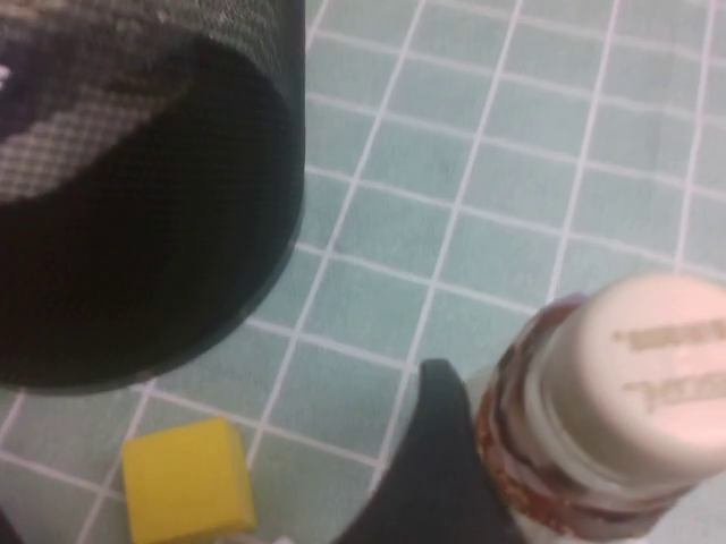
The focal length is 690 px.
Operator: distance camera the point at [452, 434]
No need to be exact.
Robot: 4 inches.
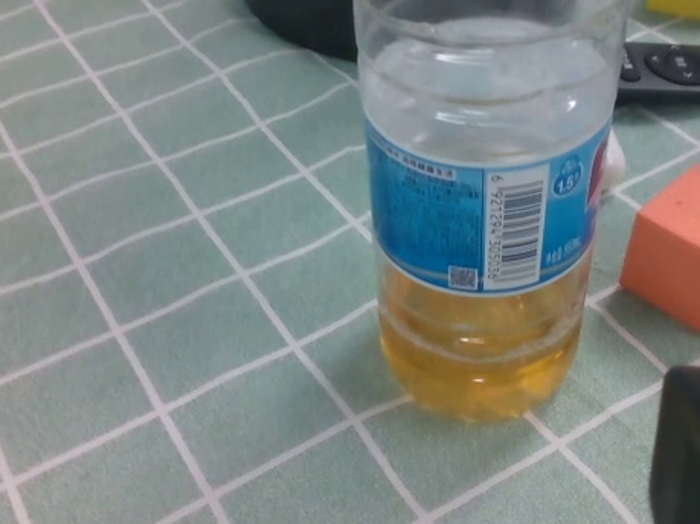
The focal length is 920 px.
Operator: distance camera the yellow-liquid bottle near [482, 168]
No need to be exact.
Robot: 8 inches.
